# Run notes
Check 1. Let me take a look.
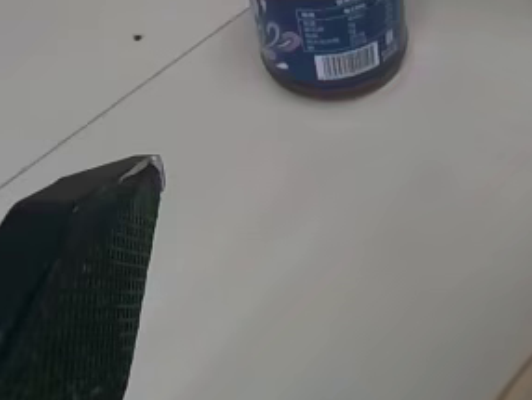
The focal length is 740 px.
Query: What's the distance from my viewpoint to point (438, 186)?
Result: Estimated at 0.247 meters.
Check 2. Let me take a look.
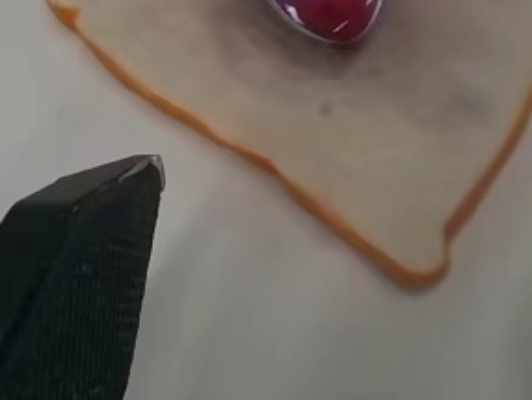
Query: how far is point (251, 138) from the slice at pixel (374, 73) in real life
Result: Straight line: 0.031 meters.
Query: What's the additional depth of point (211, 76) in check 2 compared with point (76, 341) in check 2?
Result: Roughly 0.093 meters.
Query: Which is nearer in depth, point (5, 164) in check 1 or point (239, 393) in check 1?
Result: The nearer one is point (239, 393) in check 1.
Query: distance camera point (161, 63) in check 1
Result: About 0.305 meters from the camera.
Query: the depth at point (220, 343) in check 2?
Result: Roughly 0.146 meters.
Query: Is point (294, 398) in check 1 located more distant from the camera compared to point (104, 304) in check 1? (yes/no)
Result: Yes.
